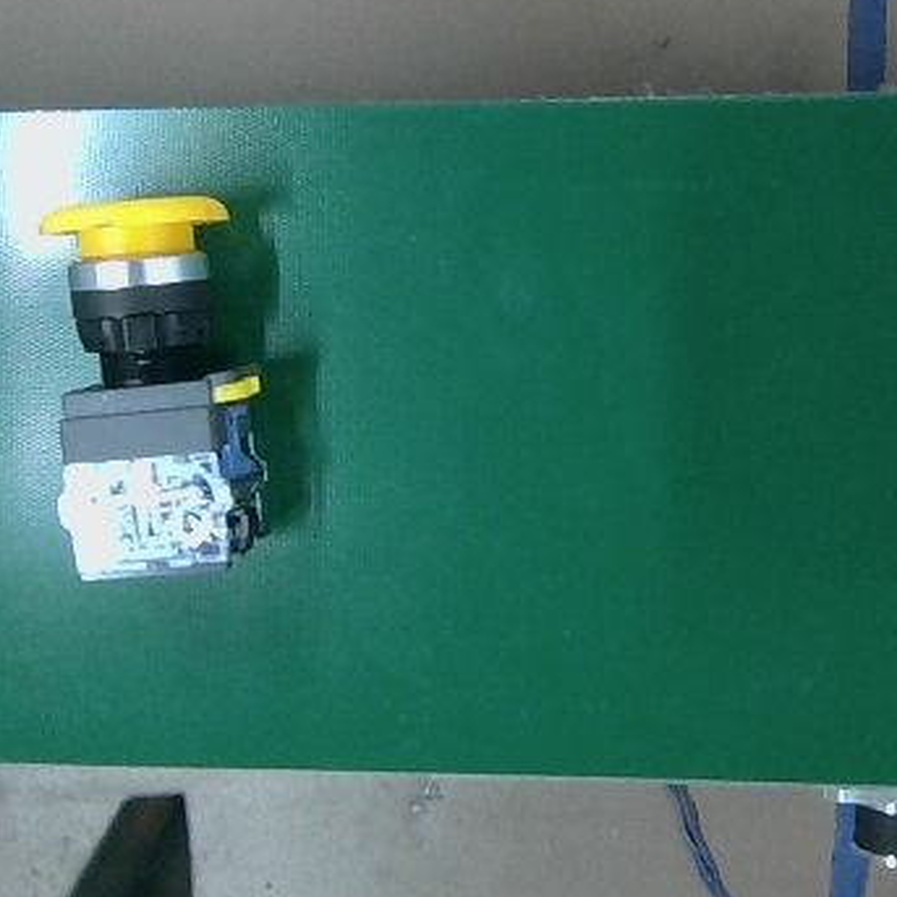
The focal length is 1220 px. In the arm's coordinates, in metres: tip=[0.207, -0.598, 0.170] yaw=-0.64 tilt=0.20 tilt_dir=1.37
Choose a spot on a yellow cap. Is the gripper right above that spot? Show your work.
Yellow cap: at (158, 223)
Where the gripper would land: (562, 672)
Error right in the image ≈ -0.083 m
Error up in the image ≈ 0.099 m
Image right, in the arm's axes = (cos(yaw), sin(yaw)) = (cos(-0.64), sin(-0.64)) = (0.802, -0.597)
Image up, in the arm's axes = (-sin(yaw), cos(yaw)) = (0.597, 0.802)
Move = error right × image right + error up × image up = -0.083 × (0.802, -0.597) + 0.099 × (0.597, 0.802) = (-0.007, 0.129) m
New position = tip + move = (0.207, -0.598) + (-0.007, 0.129) = (0.200, -0.469) m
Distance to move = √((-0.007)² + 0.129²) = 0.129 m
Lined up (within 0.02 m)? 0.129 ≥ 0.02, so no
